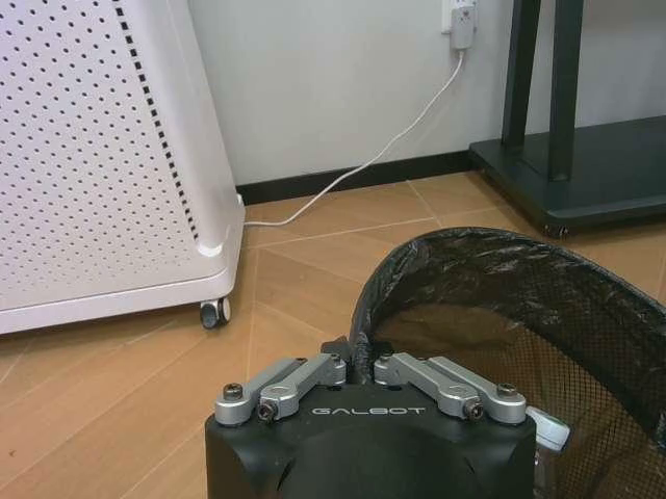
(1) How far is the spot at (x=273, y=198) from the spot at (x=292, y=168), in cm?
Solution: They're about 9.5 cm apart.
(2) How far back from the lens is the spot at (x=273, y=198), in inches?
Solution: 43.4 in from the camera.
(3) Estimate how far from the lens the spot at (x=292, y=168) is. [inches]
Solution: Roughly 42.5 in.
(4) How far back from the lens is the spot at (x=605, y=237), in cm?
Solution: Estimated at 78.1 cm.
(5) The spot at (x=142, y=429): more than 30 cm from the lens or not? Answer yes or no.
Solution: Yes
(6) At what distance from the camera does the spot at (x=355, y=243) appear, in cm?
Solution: I'd estimate 87.6 cm.
